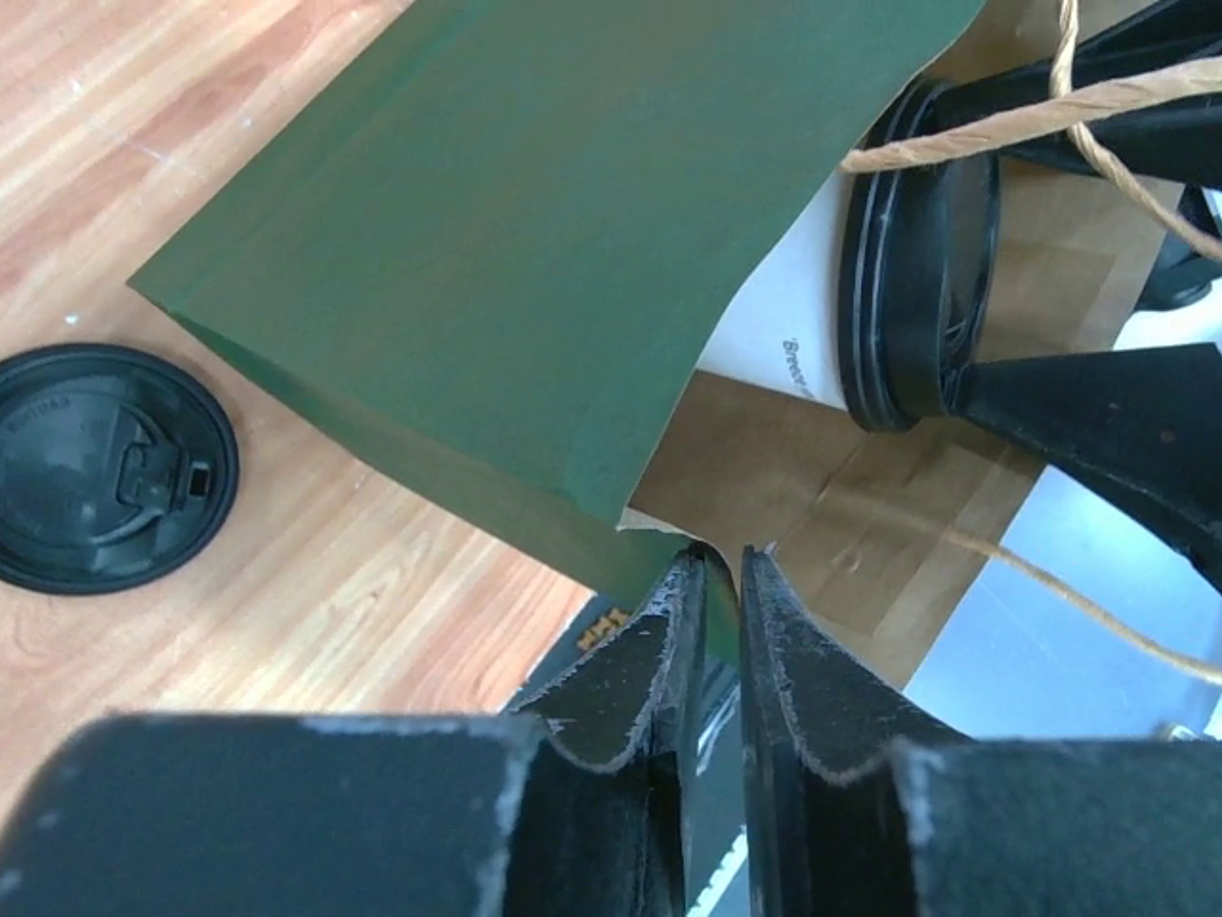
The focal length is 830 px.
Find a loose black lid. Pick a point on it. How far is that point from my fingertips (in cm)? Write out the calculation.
Where the fingertips would meet: pixel (723, 563), depth ≈ 14.9 cm
Loose black lid: pixel (79, 469), depth ≈ 30.3 cm
Ahead = object depth − fingertip depth = 30.3 − 14.9 = 15.4 cm
Right of the fingertips ≈ -24.1 cm
Down from the fingertips ≈ -1.7 cm
Straight-line distance = √(ahead² + right² + down²) = √(15.4² + (-24.1)² + (-1.7)²) = 28.7 cm
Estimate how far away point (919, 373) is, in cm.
19.2
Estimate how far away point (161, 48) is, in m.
0.326
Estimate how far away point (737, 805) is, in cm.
44.7
